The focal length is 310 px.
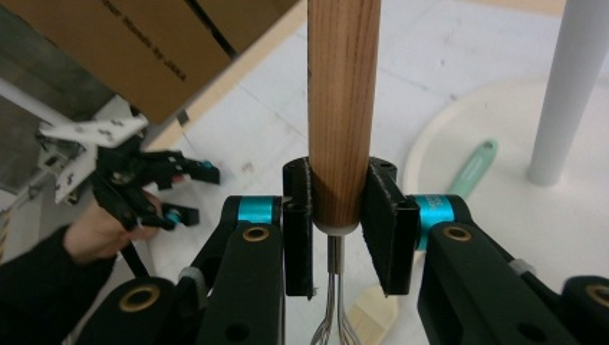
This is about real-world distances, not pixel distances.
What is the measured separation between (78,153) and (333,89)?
2526 mm

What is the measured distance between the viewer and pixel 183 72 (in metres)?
1.851

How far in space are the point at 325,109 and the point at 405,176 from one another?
22.0 cm

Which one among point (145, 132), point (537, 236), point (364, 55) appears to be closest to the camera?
point (364, 55)

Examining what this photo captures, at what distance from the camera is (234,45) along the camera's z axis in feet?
6.273

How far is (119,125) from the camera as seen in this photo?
0.335 metres

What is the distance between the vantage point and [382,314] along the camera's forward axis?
22.5 centimetres

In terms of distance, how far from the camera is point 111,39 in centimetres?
158.8

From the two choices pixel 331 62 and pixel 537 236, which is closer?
pixel 331 62

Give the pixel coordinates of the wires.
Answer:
(331, 319)

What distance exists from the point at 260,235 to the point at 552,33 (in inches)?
14.71

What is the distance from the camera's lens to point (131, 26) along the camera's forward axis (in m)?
1.600

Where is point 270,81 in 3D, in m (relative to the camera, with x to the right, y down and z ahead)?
(-0.052, -0.140, 0.484)

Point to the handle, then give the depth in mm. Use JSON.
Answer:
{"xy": [343, 108], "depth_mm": 80}

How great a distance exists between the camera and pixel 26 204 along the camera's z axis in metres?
2.286

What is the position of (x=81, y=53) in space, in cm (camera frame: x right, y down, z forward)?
(-112.7, -59.4, 156.0)

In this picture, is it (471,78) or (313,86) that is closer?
(313,86)

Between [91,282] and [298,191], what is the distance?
43.9 centimetres

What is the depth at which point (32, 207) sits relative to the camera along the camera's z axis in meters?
2.214
